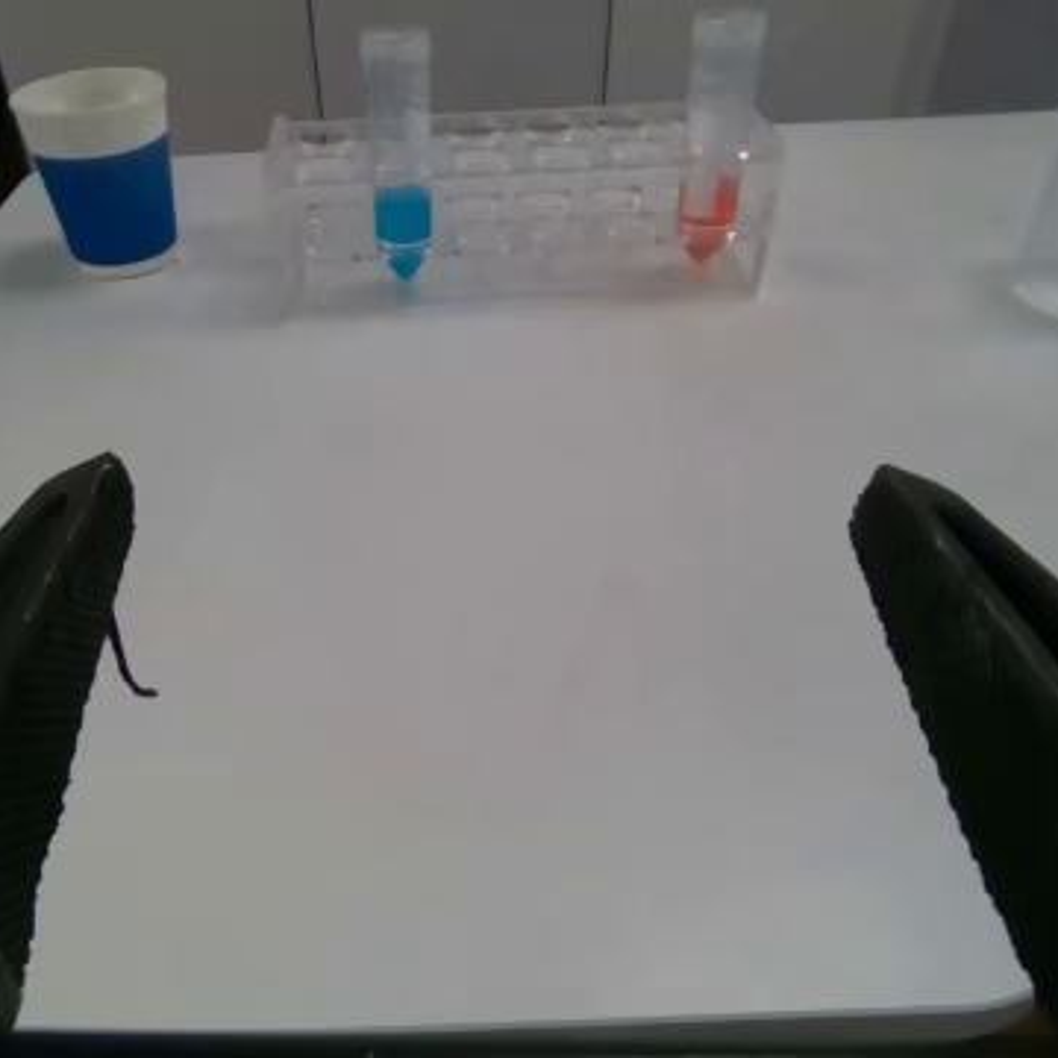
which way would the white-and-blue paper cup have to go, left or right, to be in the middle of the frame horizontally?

Right

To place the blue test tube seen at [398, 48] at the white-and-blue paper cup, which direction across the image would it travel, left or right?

Left

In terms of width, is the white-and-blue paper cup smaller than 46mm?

Nope

